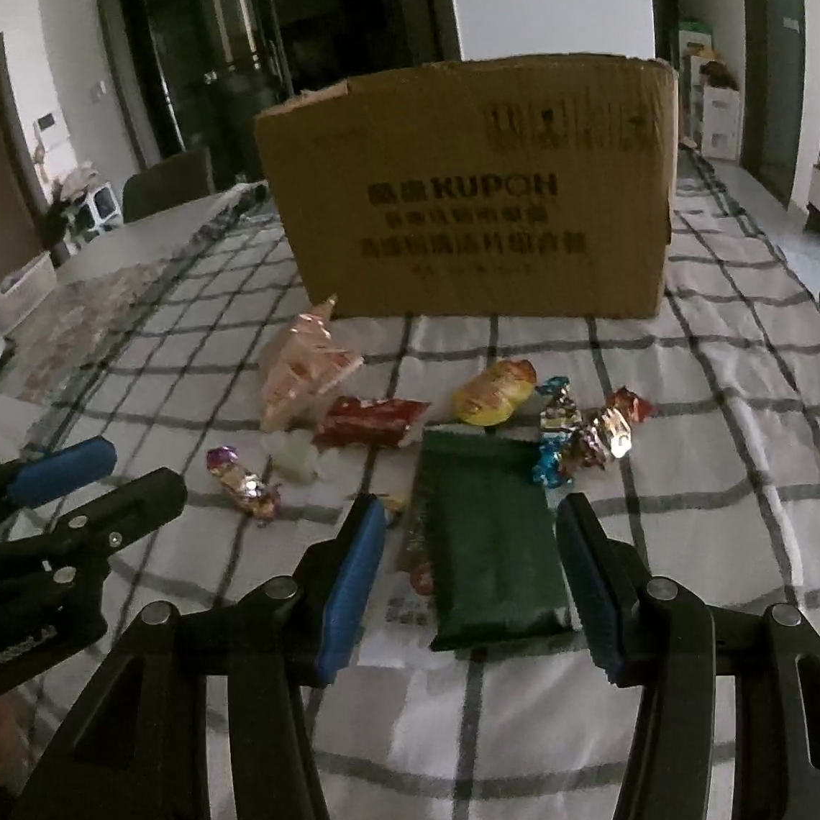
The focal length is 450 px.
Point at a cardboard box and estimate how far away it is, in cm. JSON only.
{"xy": [472, 191], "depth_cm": 21.5}
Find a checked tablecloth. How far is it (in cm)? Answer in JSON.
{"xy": [716, 436], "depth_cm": 18.5}
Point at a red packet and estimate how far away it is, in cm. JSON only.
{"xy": [372, 423], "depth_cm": 20.2}
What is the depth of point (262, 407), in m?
0.224
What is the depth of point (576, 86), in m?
0.165
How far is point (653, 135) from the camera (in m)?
0.174
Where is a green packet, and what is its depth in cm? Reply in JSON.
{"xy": [493, 536], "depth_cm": 15.2}
